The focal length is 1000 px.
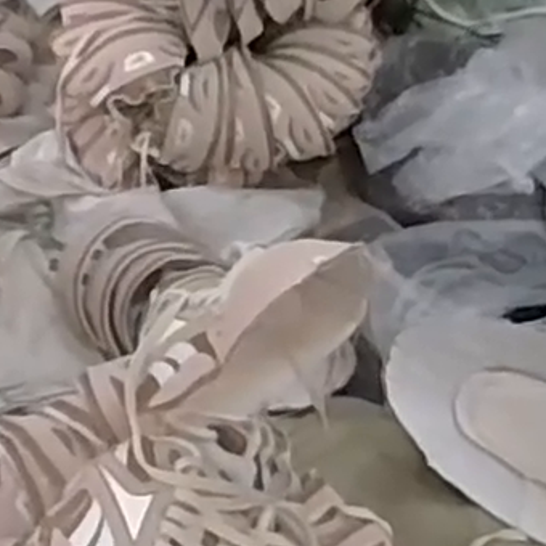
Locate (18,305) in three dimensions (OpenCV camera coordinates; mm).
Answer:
(-314, 41, 1218)

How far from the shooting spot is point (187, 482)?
0.59m

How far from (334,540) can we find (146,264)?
20.41 inches

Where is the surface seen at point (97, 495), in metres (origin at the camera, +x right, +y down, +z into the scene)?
(-0.107, 0.136, 0.600)

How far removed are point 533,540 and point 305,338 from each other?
27.6 centimetres

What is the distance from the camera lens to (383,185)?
4.364 feet

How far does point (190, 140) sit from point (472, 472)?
0.58 meters

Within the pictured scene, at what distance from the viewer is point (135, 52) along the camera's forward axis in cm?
120.9

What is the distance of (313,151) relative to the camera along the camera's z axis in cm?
131.1

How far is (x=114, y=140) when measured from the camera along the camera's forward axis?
1.31 metres

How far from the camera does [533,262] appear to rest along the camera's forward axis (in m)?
1.23

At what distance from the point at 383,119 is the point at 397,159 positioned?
0.246 feet

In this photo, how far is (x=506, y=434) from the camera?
88.8 centimetres

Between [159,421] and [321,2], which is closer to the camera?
[159,421]

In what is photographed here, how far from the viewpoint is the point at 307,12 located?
1.29 meters

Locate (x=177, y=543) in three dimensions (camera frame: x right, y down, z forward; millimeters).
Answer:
(-55, 156, 569)

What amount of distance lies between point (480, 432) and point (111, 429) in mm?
351

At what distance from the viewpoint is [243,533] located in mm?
601

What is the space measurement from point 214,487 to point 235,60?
78.0cm
